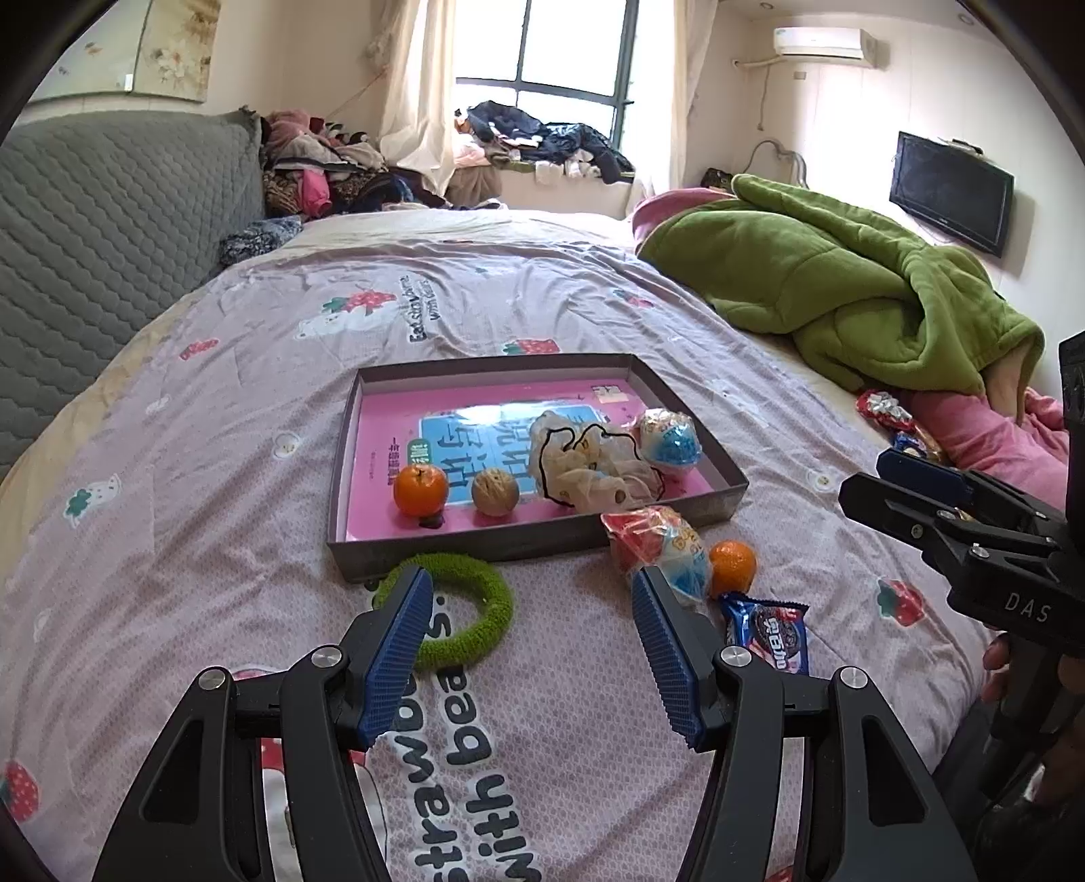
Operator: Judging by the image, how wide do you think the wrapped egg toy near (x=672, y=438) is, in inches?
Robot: About 1.9 in
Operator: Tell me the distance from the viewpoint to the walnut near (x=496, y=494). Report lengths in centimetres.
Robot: About 27.5 cm
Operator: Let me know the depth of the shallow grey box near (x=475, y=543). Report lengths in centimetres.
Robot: About 24.8 cm
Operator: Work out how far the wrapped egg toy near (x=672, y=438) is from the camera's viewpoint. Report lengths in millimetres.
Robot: About 305 mm
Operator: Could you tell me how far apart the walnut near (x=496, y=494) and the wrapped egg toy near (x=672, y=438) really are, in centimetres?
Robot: About 13.8 cm
